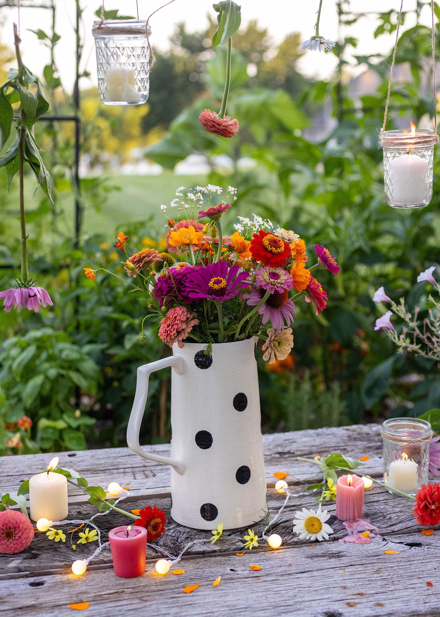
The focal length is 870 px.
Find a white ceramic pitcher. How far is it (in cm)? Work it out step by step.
Pixel: (210, 435)
Edge pixels: (199, 344), (225, 527)
Apparent span = √((225 - 199)² + (527 - 344)²) = 185 px
True span ≈ 21.6 cm
Distance = focal length × true span / apparent span = 870 × 21.6 / 185 = 101.6 cm
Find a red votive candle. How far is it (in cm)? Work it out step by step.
Pixel: (128, 550)
Edge pixels: (127, 527), (129, 577)
Apparent span = √((129 - 127)² + (577 - 527)²) = 50 px
True span ≈ 5.5 cm
Distance = focal length × true span / apparent span = 870 × 5.5 / 50 = 95.7 cm
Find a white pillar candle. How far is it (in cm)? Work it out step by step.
Pixel: (407, 179)
Edge pixels: (406, 205), (409, 150)
Apparent span = √((409 - 406)² + (205 - 150)²) = 55 px
True span ≈ 6.4 cm
Distance = focal length × true span / apparent span = 870 × 6.4 / 55 = 101.2 cm
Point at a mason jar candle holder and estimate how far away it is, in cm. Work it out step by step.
Pixel: (122, 61)
Edge pixels: (118, 19), (125, 104)
Apparent span = √((125 - 118)² + (104 - 19)²) = 85 px
True span ≈ 9.6 cm
Distance = focal length × true span / apparent span = 870 × 9.6 / 85 = 98.3 cm
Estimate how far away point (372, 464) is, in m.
1.225
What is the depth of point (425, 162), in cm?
102.2
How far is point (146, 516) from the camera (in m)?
1.018
